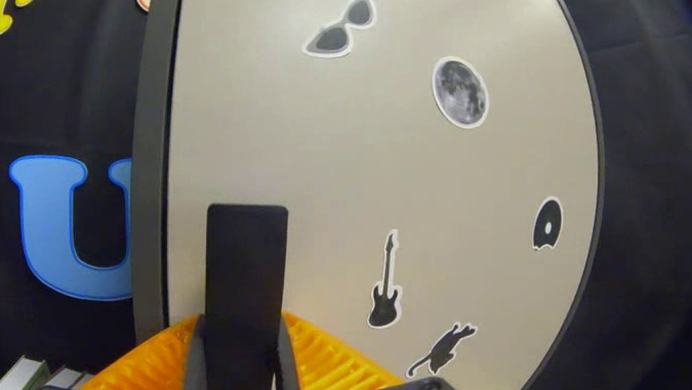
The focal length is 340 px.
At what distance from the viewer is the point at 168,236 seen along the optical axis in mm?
132

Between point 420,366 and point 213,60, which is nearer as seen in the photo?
point 213,60

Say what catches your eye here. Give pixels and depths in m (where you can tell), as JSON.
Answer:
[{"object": "moon", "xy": [460, 91], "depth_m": 0.182}, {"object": "cabinet door", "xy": [375, 127], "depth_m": 0.163}, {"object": "guitar", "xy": [383, 290], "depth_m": 0.170}, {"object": "small box", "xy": [13, 388]}]

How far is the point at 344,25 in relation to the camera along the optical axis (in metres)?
0.156

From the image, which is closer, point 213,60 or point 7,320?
point 213,60

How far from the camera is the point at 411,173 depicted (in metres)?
0.171

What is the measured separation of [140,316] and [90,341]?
49.9 cm

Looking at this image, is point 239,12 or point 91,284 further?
point 91,284

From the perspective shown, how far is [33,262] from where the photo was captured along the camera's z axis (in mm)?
370

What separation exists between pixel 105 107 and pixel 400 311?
1.768 feet

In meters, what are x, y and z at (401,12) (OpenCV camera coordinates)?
(0.041, -0.117, 0.168)

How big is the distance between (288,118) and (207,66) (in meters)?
0.047

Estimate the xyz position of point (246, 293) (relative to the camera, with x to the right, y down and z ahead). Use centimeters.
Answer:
(-3.3, 4.1, 11.2)

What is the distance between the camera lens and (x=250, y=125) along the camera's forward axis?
14.2 centimetres

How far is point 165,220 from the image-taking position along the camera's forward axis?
132mm

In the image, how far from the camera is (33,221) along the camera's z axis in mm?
369

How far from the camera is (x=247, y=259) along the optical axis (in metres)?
0.112

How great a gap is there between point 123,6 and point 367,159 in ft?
1.960
